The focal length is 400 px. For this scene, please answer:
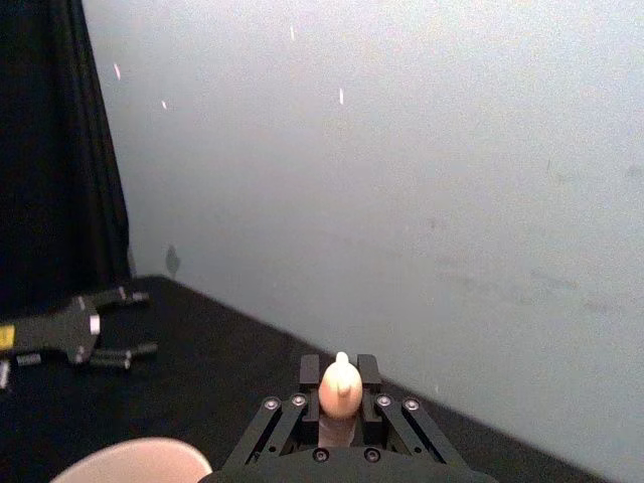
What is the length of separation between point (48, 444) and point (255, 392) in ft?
0.740

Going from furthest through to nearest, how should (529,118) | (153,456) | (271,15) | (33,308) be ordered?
(33,308) → (271,15) → (529,118) → (153,456)

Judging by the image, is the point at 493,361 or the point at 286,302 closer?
the point at 493,361

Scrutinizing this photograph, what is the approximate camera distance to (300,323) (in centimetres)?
63.1

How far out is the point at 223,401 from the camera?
48.3 centimetres

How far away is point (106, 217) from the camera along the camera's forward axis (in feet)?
3.179

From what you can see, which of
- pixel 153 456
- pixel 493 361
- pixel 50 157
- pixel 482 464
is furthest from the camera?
pixel 50 157

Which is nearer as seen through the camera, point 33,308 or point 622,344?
point 622,344

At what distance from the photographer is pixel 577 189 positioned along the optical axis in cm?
33.8

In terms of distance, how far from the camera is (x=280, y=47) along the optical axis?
528 mm

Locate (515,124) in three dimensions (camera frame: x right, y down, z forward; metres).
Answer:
(0.178, -0.107, 0.359)

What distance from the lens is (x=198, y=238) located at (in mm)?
784

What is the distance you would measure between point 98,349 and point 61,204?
2.363ft

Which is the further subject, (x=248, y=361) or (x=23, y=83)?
(x=23, y=83)

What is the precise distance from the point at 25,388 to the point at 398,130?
22.79 inches

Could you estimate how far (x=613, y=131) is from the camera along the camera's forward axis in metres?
0.312

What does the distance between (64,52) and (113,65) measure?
4.95 inches

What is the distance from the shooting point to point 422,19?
1.290ft

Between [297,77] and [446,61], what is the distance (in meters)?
0.208

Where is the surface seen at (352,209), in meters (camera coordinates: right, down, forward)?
(0.042, -0.041, 0.509)

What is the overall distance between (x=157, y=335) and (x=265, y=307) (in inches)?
7.16

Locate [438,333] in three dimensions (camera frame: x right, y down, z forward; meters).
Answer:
(0.139, 0.108, 0.464)

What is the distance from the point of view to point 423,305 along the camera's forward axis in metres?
0.470
